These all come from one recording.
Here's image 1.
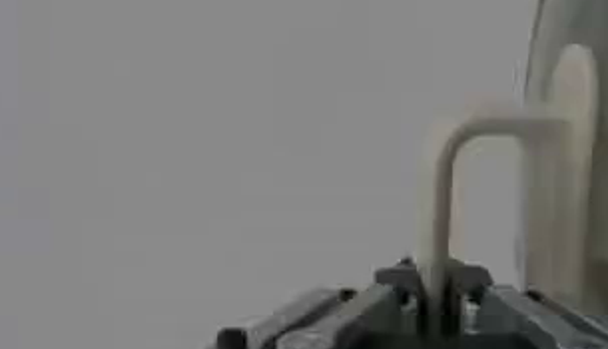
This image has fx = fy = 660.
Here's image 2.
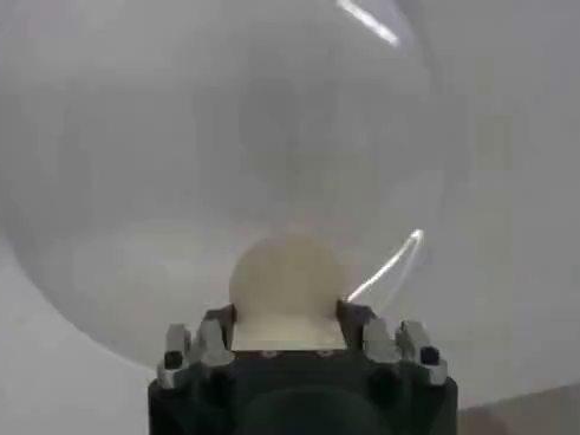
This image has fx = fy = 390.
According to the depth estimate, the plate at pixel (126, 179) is 25.8 cm from the camera.
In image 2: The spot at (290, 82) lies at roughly 28.5 cm from the camera.
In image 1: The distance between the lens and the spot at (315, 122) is 50.0 cm.
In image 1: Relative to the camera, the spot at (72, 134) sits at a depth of 50.5 cm.
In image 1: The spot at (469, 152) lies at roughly 51.1 cm from the camera.
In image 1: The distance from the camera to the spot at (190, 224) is 51.7 cm.
